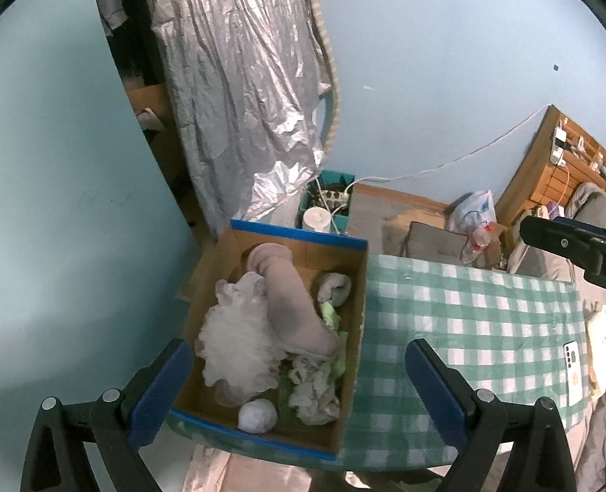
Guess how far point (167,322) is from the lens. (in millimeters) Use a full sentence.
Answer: From the lens, point (167,322) is about 382 millimeters away.
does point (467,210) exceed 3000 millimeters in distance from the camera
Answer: No.
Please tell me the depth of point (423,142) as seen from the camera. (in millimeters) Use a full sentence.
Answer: The camera is separated from point (423,142) by 1181 millimeters.
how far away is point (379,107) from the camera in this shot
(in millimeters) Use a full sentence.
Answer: Along the camera's viewing axis, point (379,107) is 1099 millimeters out.
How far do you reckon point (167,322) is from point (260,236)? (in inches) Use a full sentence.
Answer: The Euclidean distance from point (167,322) to point (260,236) measures 8.7 inches.
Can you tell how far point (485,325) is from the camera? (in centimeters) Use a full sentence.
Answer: Along the camera's viewing axis, point (485,325) is 40.2 centimeters out.
